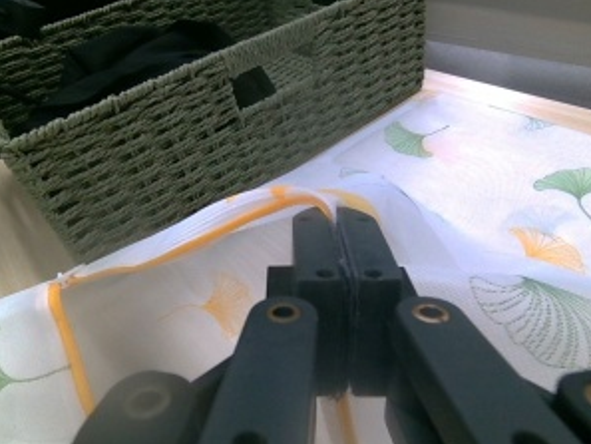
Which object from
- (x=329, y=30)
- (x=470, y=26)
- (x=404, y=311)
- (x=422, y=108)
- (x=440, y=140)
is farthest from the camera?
(x=470, y=26)

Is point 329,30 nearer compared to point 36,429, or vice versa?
point 36,429

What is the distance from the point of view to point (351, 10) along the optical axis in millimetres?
349

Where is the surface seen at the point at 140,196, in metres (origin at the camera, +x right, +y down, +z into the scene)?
(-0.109, -0.018, 0.302)

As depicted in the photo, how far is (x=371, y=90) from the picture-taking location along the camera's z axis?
1.319 ft

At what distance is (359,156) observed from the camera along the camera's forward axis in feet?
1.260

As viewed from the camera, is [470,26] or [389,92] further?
[470,26]

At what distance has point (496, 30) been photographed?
4.129 feet

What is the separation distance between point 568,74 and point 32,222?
4.356 ft

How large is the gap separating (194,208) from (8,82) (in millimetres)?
266

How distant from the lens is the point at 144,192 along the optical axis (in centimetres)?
30.3

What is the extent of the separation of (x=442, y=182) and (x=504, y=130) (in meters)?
0.091

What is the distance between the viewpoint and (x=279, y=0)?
558mm

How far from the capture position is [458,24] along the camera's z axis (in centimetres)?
133.0

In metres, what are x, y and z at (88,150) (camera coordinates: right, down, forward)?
(-0.129, -0.045, 0.268)

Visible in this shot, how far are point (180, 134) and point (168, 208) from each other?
5.7 cm

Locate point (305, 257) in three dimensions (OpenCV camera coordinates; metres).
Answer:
(0.002, 0.007, 0.087)

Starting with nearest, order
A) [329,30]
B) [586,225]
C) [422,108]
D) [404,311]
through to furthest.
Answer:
1. [404,311]
2. [586,225]
3. [329,30]
4. [422,108]

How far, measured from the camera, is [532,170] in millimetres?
336

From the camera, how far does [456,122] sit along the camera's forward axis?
400mm

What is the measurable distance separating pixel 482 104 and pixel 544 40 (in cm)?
100.0

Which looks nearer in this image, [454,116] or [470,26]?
[454,116]

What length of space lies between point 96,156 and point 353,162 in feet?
0.679
